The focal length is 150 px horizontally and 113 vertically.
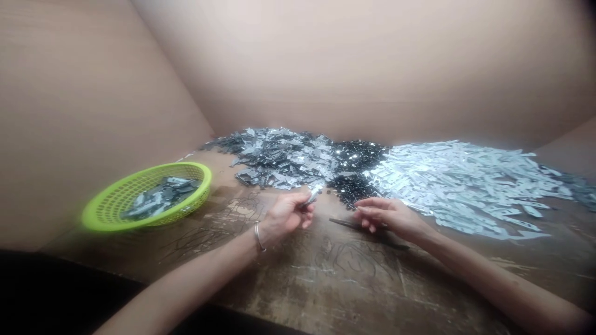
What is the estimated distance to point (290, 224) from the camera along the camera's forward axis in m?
0.238

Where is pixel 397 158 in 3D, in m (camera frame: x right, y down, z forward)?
(0.317, -0.036, 0.484)

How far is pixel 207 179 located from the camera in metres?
0.343

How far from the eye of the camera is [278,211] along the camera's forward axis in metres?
0.233

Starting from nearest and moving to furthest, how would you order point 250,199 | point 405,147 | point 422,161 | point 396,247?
point 396,247, point 250,199, point 422,161, point 405,147

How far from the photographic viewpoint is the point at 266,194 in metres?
0.393

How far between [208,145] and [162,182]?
0.272 metres

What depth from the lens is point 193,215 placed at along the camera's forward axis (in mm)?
346

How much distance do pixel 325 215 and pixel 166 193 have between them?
409 millimetres

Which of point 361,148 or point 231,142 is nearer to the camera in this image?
point 361,148

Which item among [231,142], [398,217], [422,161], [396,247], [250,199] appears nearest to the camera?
[398,217]

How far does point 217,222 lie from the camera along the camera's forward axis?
331 mm

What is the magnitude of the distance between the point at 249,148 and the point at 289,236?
0.395 metres

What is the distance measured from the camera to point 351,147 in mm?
510

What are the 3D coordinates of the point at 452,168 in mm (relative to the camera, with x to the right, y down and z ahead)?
(433, 9, 418)

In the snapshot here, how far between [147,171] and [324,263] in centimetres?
50.2

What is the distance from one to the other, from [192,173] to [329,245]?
42.9cm

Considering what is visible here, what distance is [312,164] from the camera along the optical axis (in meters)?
0.440

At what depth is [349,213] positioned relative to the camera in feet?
1.092

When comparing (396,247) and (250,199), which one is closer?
(396,247)

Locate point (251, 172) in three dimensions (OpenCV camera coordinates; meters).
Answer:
(-0.152, 0.025, 0.447)

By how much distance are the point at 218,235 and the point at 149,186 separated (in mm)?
280
